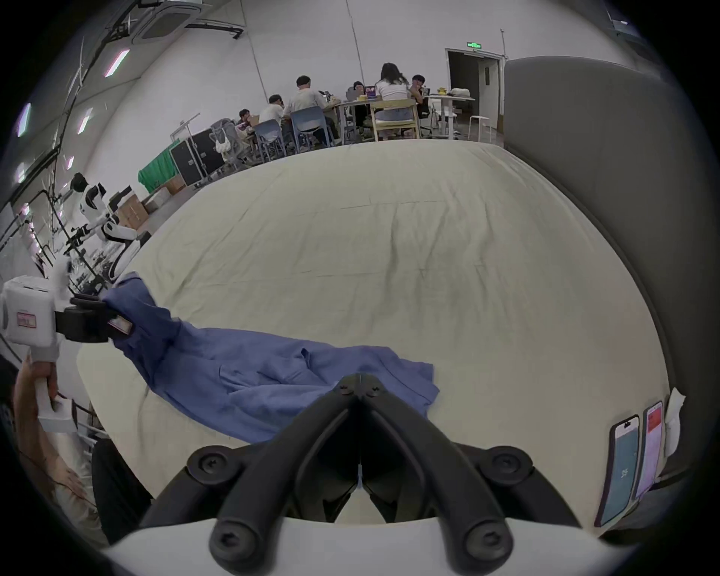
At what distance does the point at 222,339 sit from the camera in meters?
0.27

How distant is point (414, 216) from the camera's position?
42.3 cm

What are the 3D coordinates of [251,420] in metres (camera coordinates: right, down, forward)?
(-0.109, 0.134, 0.172)

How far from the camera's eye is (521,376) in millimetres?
190

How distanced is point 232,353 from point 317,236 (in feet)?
0.92

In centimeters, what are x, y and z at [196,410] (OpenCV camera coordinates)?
(-21.5, 16.0, 19.6)

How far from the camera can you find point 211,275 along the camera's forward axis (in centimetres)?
41.4

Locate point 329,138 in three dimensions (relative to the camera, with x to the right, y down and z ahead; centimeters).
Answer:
(-41.9, -205.1, 244.3)

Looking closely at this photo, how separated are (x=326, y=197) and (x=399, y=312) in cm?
41.8

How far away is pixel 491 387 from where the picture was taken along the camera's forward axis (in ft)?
0.64

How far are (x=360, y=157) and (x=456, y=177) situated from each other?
16.77 inches

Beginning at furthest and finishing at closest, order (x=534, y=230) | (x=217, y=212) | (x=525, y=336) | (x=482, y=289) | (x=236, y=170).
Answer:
1. (x=236, y=170)
2. (x=217, y=212)
3. (x=534, y=230)
4. (x=482, y=289)
5. (x=525, y=336)

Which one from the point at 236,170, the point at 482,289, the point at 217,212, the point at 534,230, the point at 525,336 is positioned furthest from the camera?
the point at 236,170

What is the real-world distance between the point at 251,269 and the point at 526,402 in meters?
0.49

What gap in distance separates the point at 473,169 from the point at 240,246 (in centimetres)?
73.9

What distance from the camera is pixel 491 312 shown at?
0.836ft

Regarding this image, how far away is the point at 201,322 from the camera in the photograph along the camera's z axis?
325mm

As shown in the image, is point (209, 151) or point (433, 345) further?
point (209, 151)

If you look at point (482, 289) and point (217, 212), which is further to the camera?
point (217, 212)

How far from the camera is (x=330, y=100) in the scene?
236.9 cm

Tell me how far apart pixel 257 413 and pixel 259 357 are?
8.5 cm

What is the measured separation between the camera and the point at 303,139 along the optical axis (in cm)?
272.5
